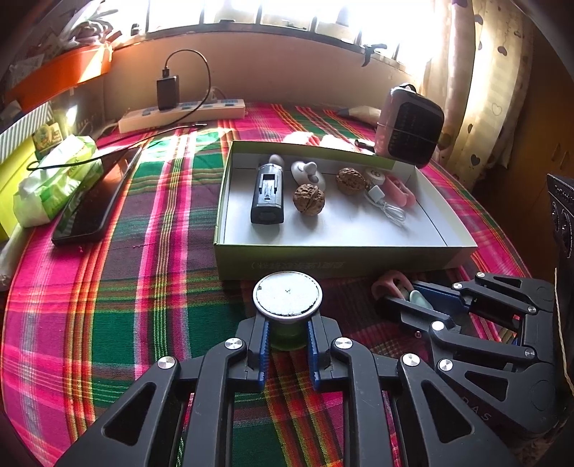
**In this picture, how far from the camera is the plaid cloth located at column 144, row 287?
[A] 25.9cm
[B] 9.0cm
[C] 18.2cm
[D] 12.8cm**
[D]

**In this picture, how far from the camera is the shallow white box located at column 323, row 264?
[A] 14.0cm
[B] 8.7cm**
[A]

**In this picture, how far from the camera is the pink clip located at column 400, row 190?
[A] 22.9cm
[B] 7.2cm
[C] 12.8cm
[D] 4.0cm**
[A]

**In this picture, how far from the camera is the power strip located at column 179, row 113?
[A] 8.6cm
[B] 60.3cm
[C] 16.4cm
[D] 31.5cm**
[D]

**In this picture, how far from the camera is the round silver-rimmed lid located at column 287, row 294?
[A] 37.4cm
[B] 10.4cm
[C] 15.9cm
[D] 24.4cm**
[B]

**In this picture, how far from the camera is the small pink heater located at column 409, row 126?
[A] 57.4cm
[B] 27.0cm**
[B]

